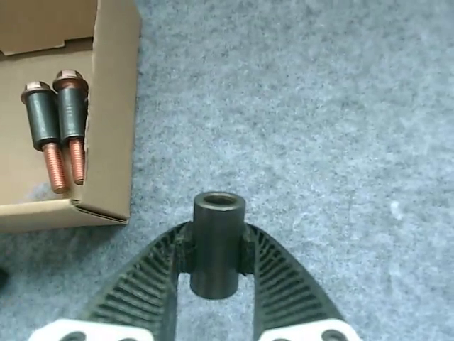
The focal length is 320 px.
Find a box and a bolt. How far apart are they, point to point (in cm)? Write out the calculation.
Box: at (87, 30), depth ~ 21.8 cm
Bolt: at (38, 96), depth ~ 20.0 cm
Gap in the image plane ~ 5.4 cm
Depth gap = 21.8 - 20.0 = 1.8 cm
Total distance = sqrt(gap in the image plane**2 + depth gap**2) = sqrt(5.4**2 + 1.8**2) = 5.7 cm
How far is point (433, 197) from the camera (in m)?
0.16
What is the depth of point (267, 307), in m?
0.08
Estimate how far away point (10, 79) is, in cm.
23.1
